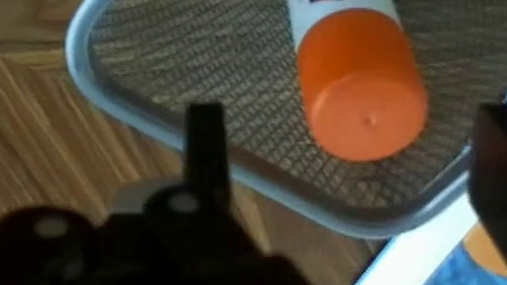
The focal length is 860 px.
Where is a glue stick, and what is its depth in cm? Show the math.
Pixel: (354, 53)
Edges: (292, 33), (392, 4)
Span in the image = √((392 - 292)² + (33 - 4)²) = 104 px
Real span ≈ 2.5 cm
Distance from the camera = focal length × real span / span in the image = 860 × 2.5 / 104 = 20.7 cm
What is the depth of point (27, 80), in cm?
31.4
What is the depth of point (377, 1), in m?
0.210
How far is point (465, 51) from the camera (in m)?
0.308
